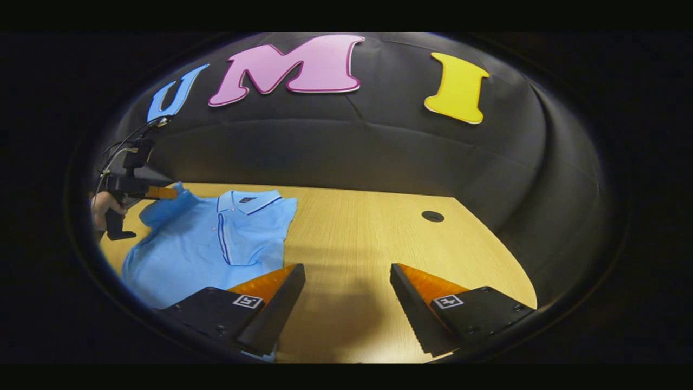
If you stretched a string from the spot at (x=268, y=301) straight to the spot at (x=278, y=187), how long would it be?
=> Approx. 0.431 m.
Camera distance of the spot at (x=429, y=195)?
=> Approx. 0.466 m.
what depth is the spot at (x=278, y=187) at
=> Approx. 0.454 m.
